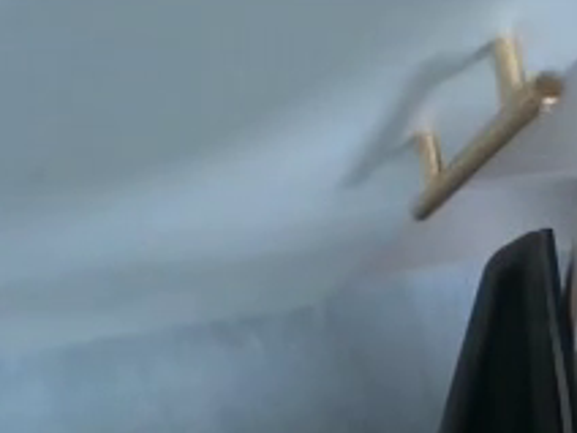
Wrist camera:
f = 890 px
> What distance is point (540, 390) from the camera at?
roughly 0.091 m
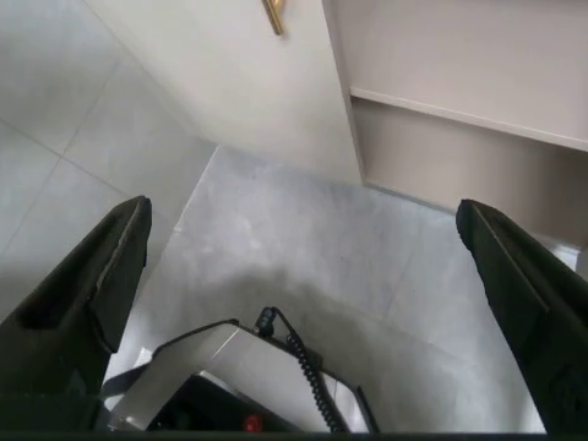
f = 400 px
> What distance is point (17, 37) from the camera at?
roughly 0.513 m
